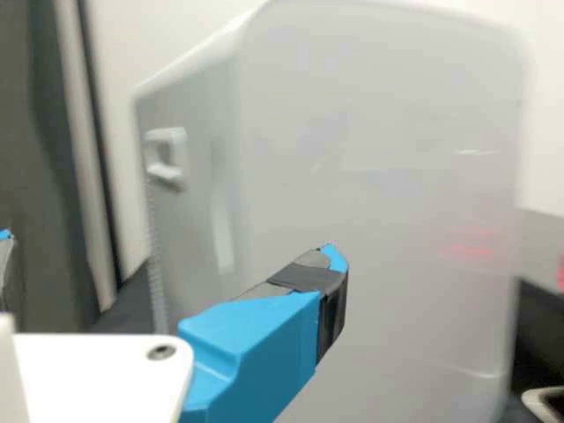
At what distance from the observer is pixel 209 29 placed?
1.164 m

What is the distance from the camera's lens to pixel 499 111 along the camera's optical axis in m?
0.290

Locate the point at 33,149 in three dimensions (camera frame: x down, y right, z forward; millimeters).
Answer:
(-191, -739, 1197)

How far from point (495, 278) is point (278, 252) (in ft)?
0.702

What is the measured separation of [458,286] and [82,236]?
3.980 ft

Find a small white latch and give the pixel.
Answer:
[168, 154]

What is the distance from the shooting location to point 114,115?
130.1cm

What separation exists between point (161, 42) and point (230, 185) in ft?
3.751

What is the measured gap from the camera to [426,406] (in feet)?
1.011

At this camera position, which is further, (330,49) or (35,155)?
(35,155)

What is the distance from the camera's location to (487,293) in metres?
0.330

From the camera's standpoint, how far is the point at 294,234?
0.227 m

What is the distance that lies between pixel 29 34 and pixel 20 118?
0.240 m

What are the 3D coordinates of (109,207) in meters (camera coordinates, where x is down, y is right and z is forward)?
(-0.019, -0.590, 1.376)

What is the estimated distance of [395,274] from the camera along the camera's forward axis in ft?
0.862

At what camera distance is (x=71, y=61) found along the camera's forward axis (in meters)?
1.256

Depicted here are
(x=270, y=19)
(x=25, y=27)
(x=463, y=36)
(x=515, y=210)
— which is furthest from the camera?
(x=25, y=27)

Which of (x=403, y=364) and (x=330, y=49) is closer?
(x=330, y=49)
